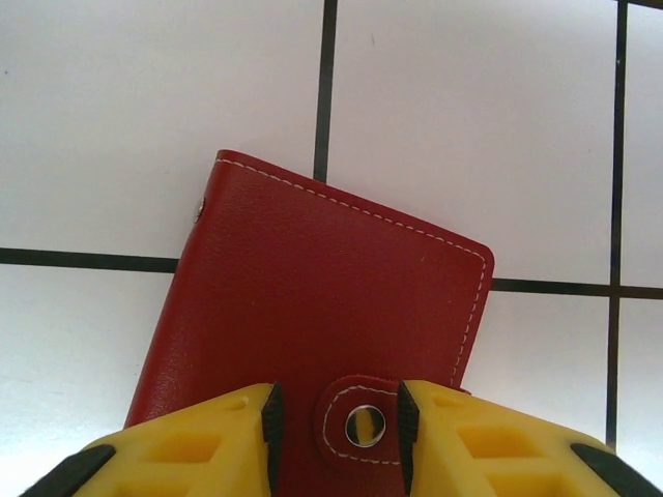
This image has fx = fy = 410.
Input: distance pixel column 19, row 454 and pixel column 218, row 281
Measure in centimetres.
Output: Around 6.7 cm.
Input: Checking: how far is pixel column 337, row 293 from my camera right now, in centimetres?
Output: Estimated at 9.9 cm.
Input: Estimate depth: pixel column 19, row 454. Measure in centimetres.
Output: 10.0 cm.
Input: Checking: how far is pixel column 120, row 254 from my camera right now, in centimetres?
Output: It's 10.6 cm away.
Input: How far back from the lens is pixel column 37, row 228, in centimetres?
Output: The camera is 10.3 cm from pixel column 37, row 228.
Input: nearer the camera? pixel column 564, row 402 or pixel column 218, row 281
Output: Should be pixel column 218, row 281.
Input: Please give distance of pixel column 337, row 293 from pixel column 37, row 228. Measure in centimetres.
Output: Estimated: 7.7 cm.
